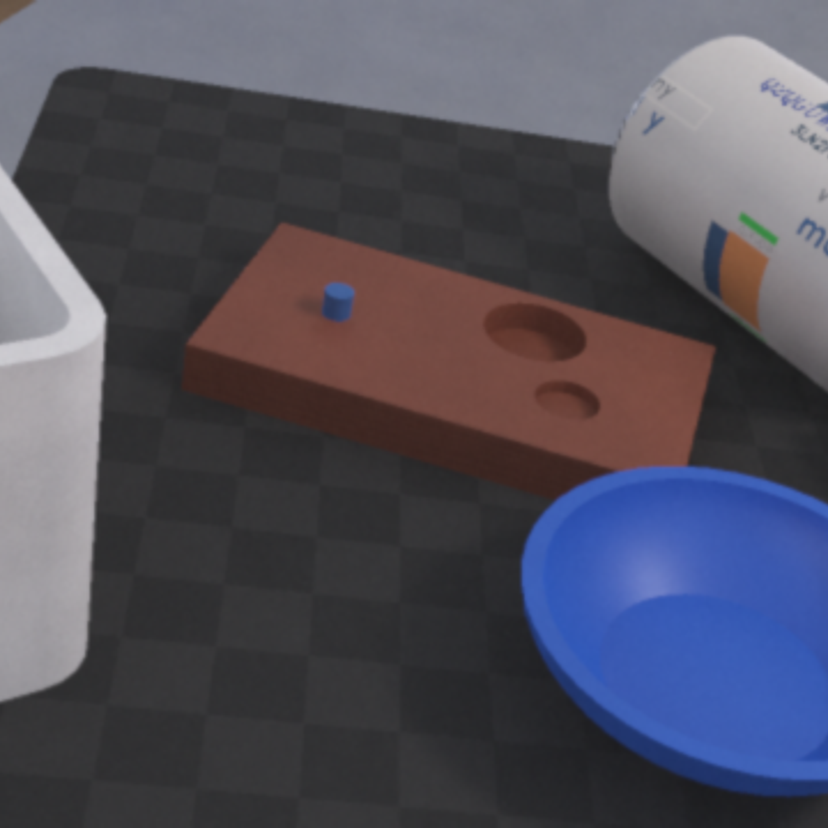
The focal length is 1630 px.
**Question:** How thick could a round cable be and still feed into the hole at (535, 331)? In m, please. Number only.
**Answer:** 0.030

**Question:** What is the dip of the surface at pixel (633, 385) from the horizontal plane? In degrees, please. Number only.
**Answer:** 0

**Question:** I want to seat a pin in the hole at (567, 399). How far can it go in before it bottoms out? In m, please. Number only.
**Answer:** 0.004

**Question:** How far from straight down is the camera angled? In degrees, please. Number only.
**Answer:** 55

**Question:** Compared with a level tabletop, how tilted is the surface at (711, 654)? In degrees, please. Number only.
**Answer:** 0

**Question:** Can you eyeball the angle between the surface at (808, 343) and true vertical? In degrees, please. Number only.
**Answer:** 20

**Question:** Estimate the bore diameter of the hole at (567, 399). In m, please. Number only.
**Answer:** 0.018

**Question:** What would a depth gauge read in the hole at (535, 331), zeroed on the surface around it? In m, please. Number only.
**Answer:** 0.009

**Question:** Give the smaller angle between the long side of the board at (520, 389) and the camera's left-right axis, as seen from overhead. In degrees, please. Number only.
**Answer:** 16

